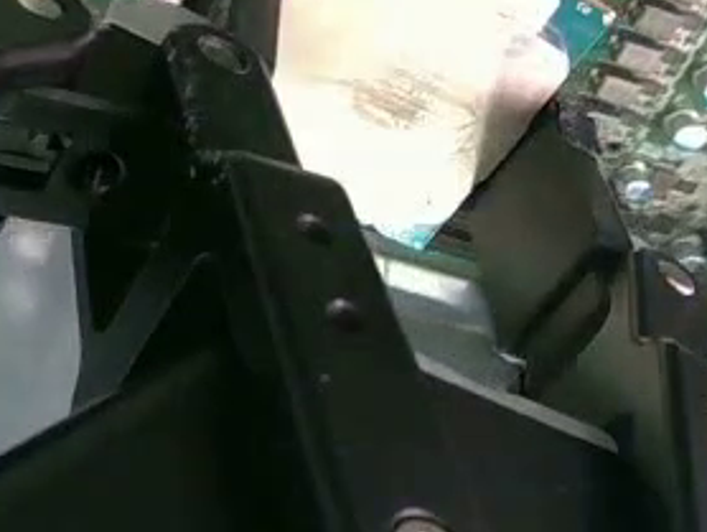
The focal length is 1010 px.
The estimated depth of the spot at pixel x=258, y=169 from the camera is 8.9 cm.
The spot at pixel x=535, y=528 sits 8.2 cm from the camera.
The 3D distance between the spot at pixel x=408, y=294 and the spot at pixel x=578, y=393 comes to 18.2 cm.
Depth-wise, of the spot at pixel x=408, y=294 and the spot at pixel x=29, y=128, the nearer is the spot at pixel x=29, y=128.
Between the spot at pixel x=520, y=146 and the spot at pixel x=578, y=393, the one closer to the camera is the spot at pixel x=578, y=393.
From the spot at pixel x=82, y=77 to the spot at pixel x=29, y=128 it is 0.9 cm.
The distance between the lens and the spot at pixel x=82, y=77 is 10.4 cm.
